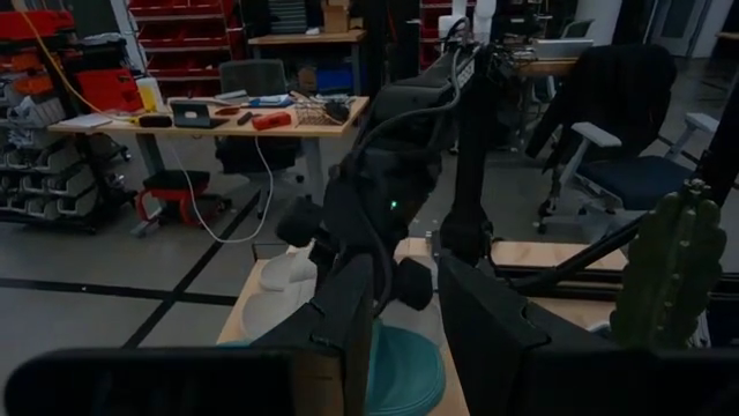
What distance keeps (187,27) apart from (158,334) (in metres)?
3.784

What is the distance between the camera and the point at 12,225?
2.679 m

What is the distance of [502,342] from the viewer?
0.206 feet

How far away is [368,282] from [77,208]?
121.37 inches

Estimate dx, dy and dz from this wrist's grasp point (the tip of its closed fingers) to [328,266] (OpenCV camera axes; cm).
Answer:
(-5.8, 4.2, 30.5)

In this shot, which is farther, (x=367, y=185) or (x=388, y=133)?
(x=388, y=133)

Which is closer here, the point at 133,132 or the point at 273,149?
the point at 133,132

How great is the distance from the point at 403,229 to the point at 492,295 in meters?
0.281

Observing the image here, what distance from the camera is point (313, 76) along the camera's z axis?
4343 millimetres

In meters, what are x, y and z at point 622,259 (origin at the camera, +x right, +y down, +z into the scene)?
(0.534, 0.102, 0.787)

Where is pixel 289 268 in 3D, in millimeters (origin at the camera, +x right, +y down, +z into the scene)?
(-128, 89, 580)

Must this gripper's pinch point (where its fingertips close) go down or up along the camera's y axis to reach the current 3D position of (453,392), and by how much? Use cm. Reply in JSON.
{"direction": "down", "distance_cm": 25.3}

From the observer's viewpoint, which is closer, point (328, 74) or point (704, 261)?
point (704, 261)

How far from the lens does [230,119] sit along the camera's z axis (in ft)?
6.897

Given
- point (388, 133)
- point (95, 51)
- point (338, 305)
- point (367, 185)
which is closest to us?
point (338, 305)

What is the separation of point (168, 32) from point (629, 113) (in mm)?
4617

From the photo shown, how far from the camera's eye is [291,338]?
0.062 meters

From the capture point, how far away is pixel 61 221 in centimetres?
248.5

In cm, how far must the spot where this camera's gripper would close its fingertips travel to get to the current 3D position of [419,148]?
25.1

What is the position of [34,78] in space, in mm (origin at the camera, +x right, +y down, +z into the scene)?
(-1953, -770, 2139)

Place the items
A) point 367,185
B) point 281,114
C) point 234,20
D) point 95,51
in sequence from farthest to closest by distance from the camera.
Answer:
point 234,20
point 95,51
point 281,114
point 367,185

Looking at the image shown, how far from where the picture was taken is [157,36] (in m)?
4.261

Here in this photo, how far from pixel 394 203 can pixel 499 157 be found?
3.101m

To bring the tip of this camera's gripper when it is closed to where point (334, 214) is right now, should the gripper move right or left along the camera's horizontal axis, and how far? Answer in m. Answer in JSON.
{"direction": "left", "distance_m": 0.043}

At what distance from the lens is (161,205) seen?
2642mm

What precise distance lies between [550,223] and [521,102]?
133.7 cm

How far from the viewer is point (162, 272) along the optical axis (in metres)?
2.187
